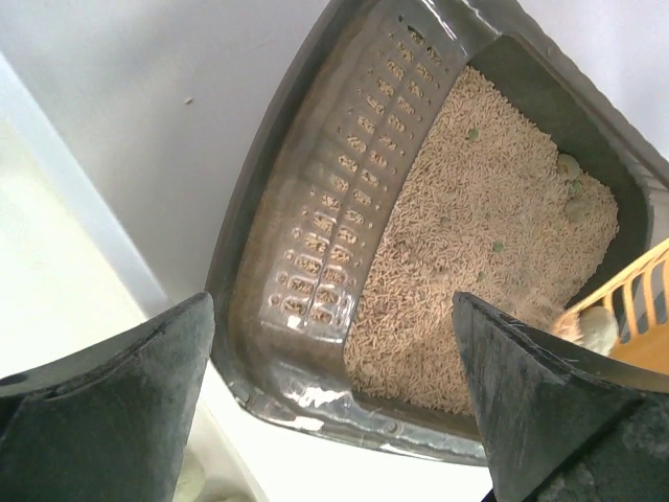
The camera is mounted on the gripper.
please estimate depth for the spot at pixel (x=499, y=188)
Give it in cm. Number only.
31.3

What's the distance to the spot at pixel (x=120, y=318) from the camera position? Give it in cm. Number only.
21.4

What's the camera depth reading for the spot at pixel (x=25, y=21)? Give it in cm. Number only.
17.6

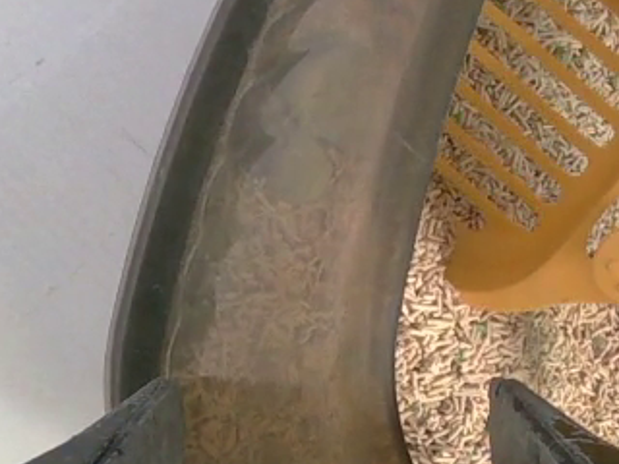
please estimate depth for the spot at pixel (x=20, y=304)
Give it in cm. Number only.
20.2

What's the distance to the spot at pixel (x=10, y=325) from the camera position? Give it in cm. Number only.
20.0

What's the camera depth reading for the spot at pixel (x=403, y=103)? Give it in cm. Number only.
12.4

